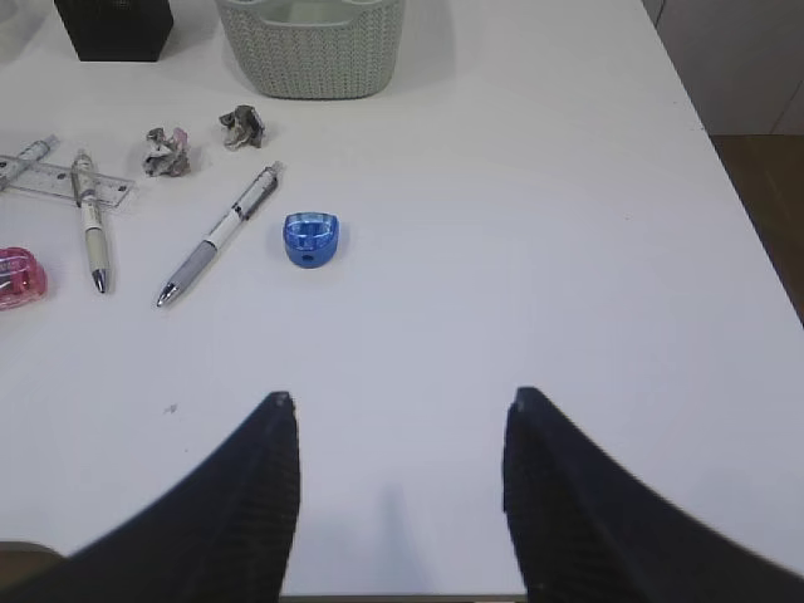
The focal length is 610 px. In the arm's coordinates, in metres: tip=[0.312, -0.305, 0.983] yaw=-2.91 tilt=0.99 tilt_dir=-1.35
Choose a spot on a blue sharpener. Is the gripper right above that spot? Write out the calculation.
Blue sharpener: pixel (310, 233)
Going straight down, the gripper lands at: (387, 565)
Error right in the picture ~ -0.051 m
Error up in the picture ~ 0.211 m
Picture right, in the arm's axes = (cos(yaw), sin(yaw)) = (cos(-2.91), sin(-2.91)) = (-0.973, -0.230)
Picture up, in the arm's axes = (-sin(yaw), cos(yaw)) = (0.230, -0.973)
Move = error right * picture right + error up * picture up = -0.051 * (-0.973, -0.230) + 0.211 * (0.230, -0.973) = (0.098, -0.194) m
Goal = tip + move = (0.312, -0.305) + (0.098, -0.194) = (0.410, -0.499) m
Distance to move = sqrt(0.098**2 + (-0.194)**2) = 0.217 m
Lined up (within 0.02 m)? 0.217 >= 0.02, so no
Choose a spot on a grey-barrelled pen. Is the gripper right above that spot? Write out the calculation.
Grey-barrelled pen: pixel (266, 182)
Going straight down, the gripper lands at: (387, 565)
Error right in the picture ~ -0.088 m
Error up in the picture ~ 0.266 m
Picture right, in the arm's axes = (cos(yaw), sin(yaw)) = (cos(-2.91), sin(-2.91)) = (-0.973, -0.230)
Picture up, in the arm's axes = (-sin(yaw), cos(yaw)) = (0.230, -0.973)
Move = error right * picture right + error up * picture up = -0.088 * (-0.973, -0.230) + 0.266 * (0.230, -0.973) = (0.147, -0.239) m
Goal = tip + move = (0.312, -0.305) + (0.147, -0.239) = (0.459, -0.544) m
Distance to move = sqrt(0.147**2 + (-0.239)**2) = 0.281 m
Lined up (within 0.02 m)? 0.281 >= 0.02, so no
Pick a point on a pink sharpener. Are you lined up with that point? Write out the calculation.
Pink sharpener: pixel (23, 279)
Going straight down, the gripper lands at: (387, 565)
Error right in the picture ~ -0.232 m
Error up in the picture ~ 0.173 m
Picture right, in the arm's axes = (cos(yaw), sin(yaw)) = (cos(-2.91), sin(-2.91)) = (-0.973, -0.230)
Picture up, in the arm's axes = (-sin(yaw), cos(yaw)) = (0.230, -0.973)
Move = error right * picture right + error up * picture up = -0.232 * (-0.973, -0.230) + 0.173 * (0.230, -0.973) = (0.266, -0.115) m
Goal = tip + move = (0.312, -0.305) + (0.266, -0.115) = (0.578, -0.420) m
Distance to move = sqrt(0.266**2 + (-0.115)**2) = 0.290 m
Lined up (within 0.02 m)? 0.290 >= 0.02, so no
